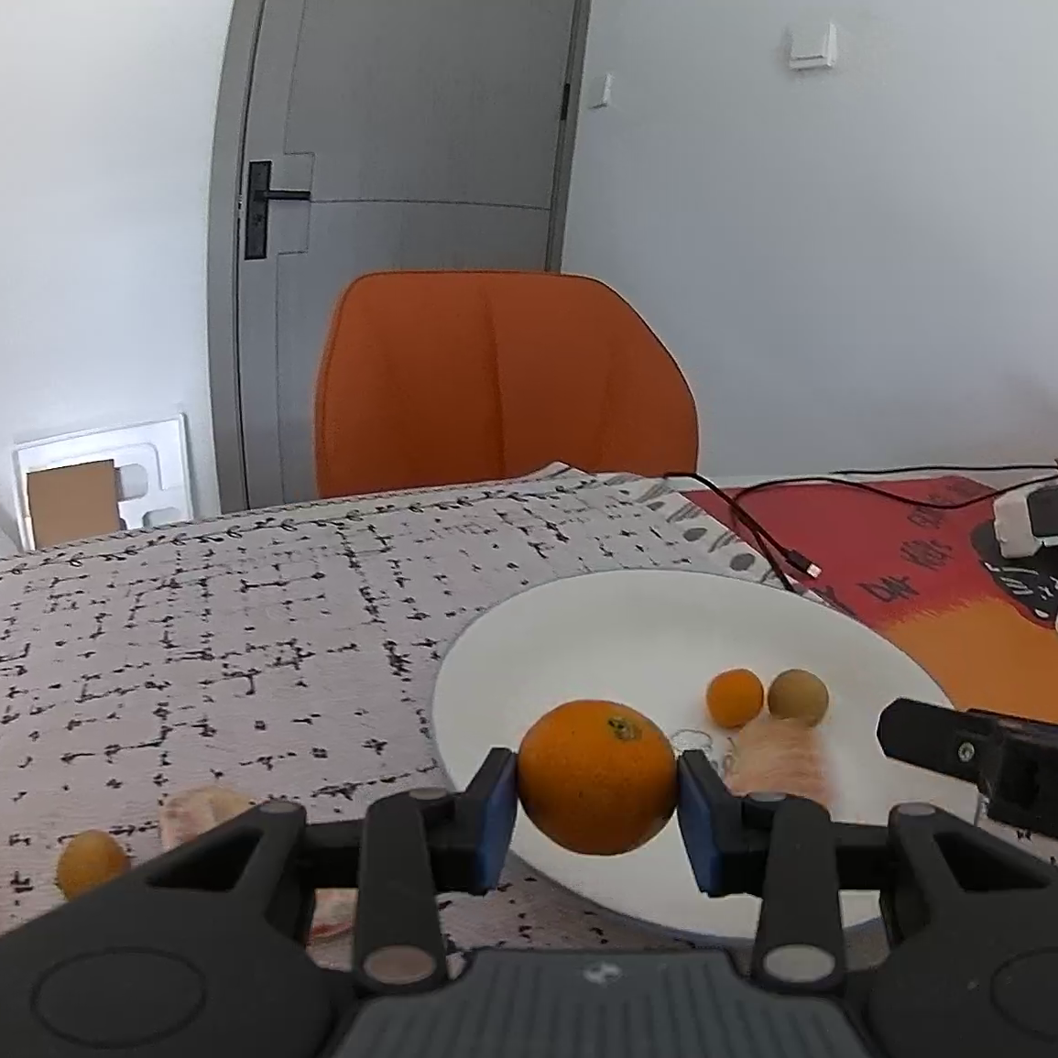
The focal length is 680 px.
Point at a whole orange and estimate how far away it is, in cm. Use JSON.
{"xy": [594, 767], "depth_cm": 13.1}
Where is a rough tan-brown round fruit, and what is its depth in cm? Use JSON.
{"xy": [798, 696], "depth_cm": 27.5}
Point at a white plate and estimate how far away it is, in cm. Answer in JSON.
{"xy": [640, 638], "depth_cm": 31.2}
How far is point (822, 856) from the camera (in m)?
0.08
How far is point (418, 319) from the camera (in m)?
0.68
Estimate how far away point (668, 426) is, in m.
0.82
